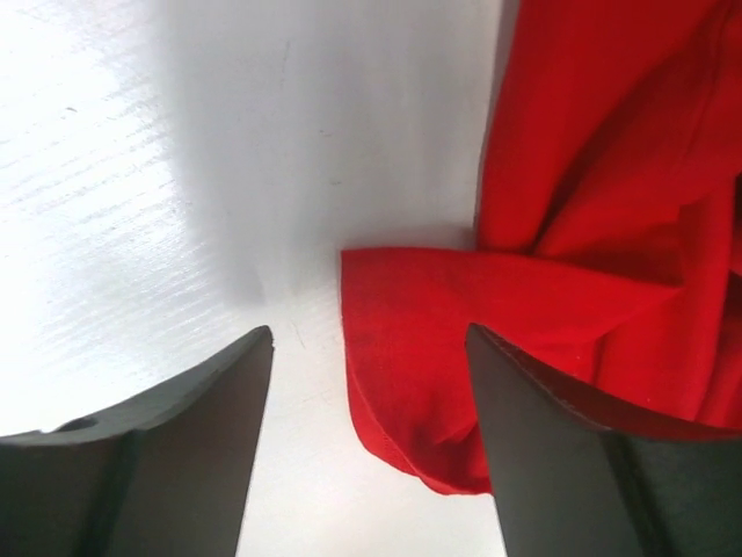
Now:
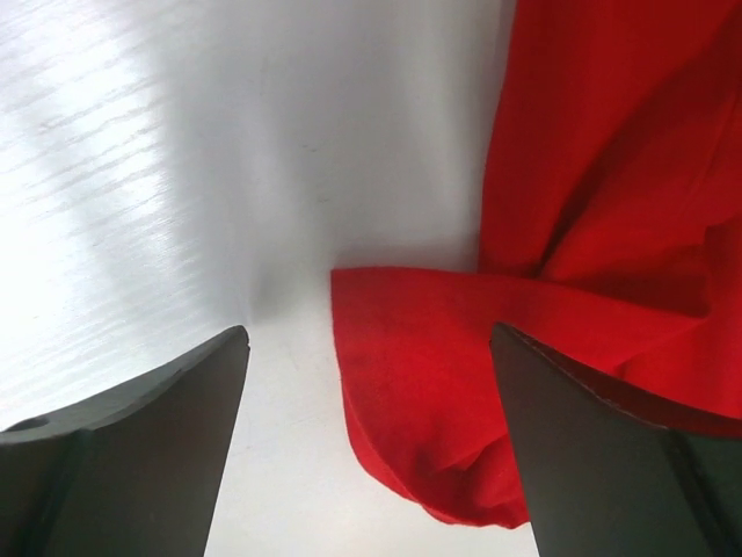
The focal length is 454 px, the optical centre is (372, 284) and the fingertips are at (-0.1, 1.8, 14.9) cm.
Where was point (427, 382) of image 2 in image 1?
[428, 357]
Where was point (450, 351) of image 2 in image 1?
[451, 325]
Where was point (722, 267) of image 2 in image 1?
[693, 242]
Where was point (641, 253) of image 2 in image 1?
[623, 230]
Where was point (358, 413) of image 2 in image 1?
[363, 390]
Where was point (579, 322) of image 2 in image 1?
[568, 294]
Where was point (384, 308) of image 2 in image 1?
[390, 286]
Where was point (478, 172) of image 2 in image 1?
[478, 157]
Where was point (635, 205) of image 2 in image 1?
[620, 186]
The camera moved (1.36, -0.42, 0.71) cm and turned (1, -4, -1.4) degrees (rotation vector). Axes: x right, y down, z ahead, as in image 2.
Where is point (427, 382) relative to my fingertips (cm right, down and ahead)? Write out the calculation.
In image 1: (428, 357)
Lens distortion: small
Without the rotation = (428, 357) rotated by (-1, 4, 1.4) degrees = (459, 368)
Parallax in x = 459 - 427 = 32 px
Pixels from centre = 459 - 372 = 87 px
Depth = (focal length * move right - pixels from centre * move ahead) / parallax = (454 * 1.36 - 87 * 0.71) / 32 = (617.44 - 61.77) / 32 = 555.67 / 32 = 17.4 cm
Right of the camera = (x - centre x) * depth / focal length = (427 - 372) * 17.4 / 454 = 2.1 cm
Down from the camera = (y - centre y) * depth / focal length = (382 - 284) * 17.4 / 454 = 3.8 cm
From the fingertips = (right, down, depth) - fingertips = (2.1, 3.8, 17.4) - (-0.1, 1.8, 14.9) = (2.2, 2.0, 2.5) cm
Between the fingers? no
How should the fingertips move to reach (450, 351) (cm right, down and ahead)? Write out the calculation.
In image 1: (451, 325)
Lens distortion: small
Without the rotation = (451, 325) rotated by (-1, 4, 1.4) degrees = (483, 336)
Parallax in x = 483 - 450 = 33 px
Pixels from centre = 483 - 372 = 111 px
Depth = (focal length * move right - pixels from centre * move ahead) / parallax = (454 * 1.36 - 111 * 0.71) / 33 = (617.44 - 78.81) / 33 = 538.63 / 33 = 16.3 cm
Right of the camera = (x - centre x) * depth / focal length = (450 - 372) * 16.3 / 454 = 2.8 cm
Down from the camera = (y - centre y) * depth / focal length = (351 - 284) * 16.3 / 454 = 2.4 cm
From the fingertips = (right, down, depth) - fingertips = (2.8, 2.4, 16.3) - (-0.1, 1.8, 14.9) = (2.9, 0.6, 1.4) cm
Between the fingers? maybe
